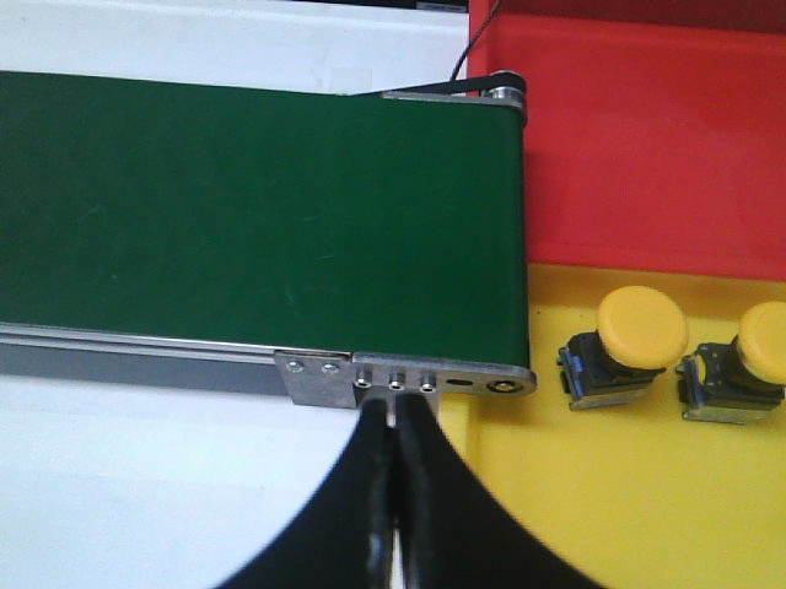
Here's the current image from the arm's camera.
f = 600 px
I want to know how far the yellow tray seen at x=647, y=497 is from the camera. I need it in mm. Roughly is fine. Number only. 297
For a 20 millimetres opening, is the yellow button seen at x=642, y=328 narrow enough? Yes or no? no
Please report the distance between the lens and the yellow button seen at x=642, y=328. I need it in mm. Roughly is fine. Number only. 258
